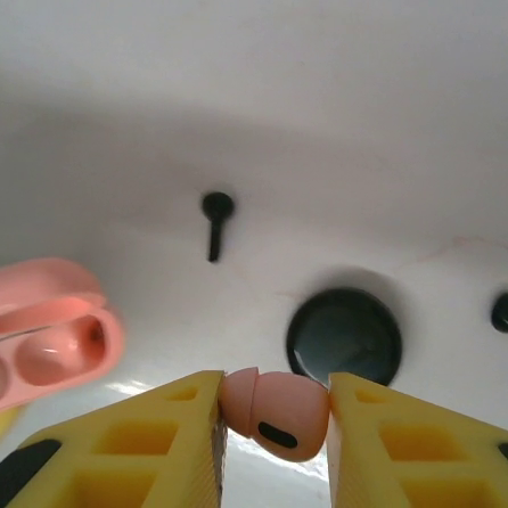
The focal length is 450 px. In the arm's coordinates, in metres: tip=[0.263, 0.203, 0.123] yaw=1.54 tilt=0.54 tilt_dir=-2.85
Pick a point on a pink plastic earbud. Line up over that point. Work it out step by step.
Pink plastic earbud: at (277, 408)
Going straight down, the gripper lands at: (277, 394)
Offset right in the picture ≈ 0.002 m
Offset up in the picture ≈ 0.002 m
Picture right, in the arm's axes = (cos(yaw), sin(yaw)) = (cos(1.54), sin(1.54)) = (0.031, 1.000)
Picture up, in the arm's axes = (-sin(yaw), cos(yaw)) = (-1.000, 0.031)
Move = offset right * picture right + offset up * picture up = 0.002 * (0.031, 1.000) + 0.002 * (-1.000, 0.031) = (-0.002, 0.002) m
New position = tip + move = (0.263, 0.203) + (-0.002, 0.002) = (0.261, 0.205) m
Length of the move = sqrt((-0.002)^2 + 0.002^2) = 0.003 m
Already lined up (within 0.02 m)? 0.003 < 0.02, so yes
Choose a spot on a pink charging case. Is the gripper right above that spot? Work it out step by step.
Pink charging case: at (3, 337)
Going straight down, the gripper lands at: (277, 394)
Offset right in the picture ≈ -0.073 m
Offset up in the picture ≈ 0.008 m
Picture right, in the arm's axes = (cos(yaw), sin(yaw)) = (cos(1.54), sin(1.54)) = (0.031, 1.000)
Picture up, in the arm's axes = (-sin(yaw), cos(yaw)) = (-1.000, 0.031)
Move = offset right * picture right + offset up * picture up = -0.073 * (0.031, 1.000) + 0.008 * (-1.000, 0.031) = (-0.010, -0.073) m
New position = tip + move = (0.263, 0.203) + (-0.010, -0.073) = (0.253, 0.130) m
Length of the move = sqrt((-0.010)^2 + (-0.073)^2) = 0.074 m
Lined up (within 0.02 m)? 0.074 >= 0.02, so no
